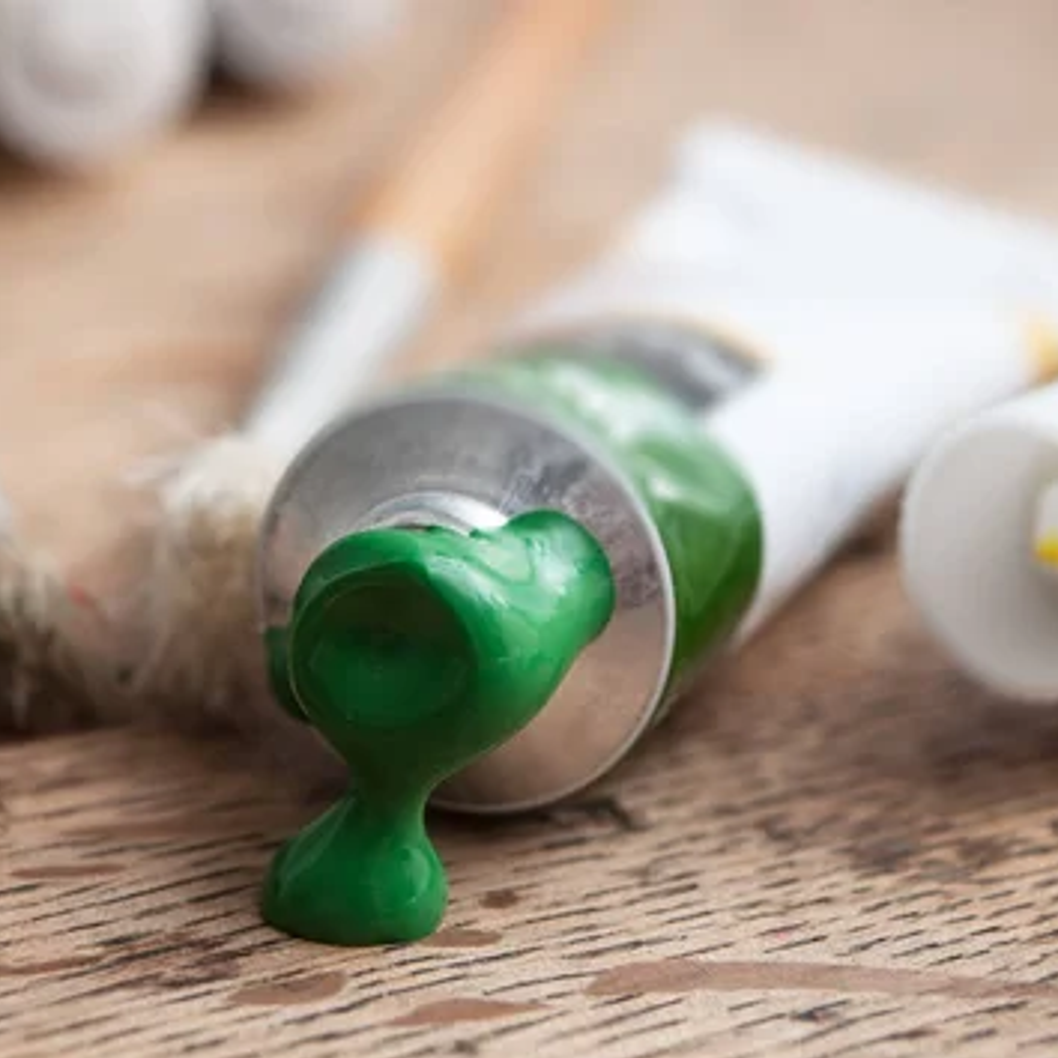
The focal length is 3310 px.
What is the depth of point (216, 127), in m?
0.33
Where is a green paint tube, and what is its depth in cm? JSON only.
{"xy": [638, 461], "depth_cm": 21.9}
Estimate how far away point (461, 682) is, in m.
0.20
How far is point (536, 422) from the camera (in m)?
0.22
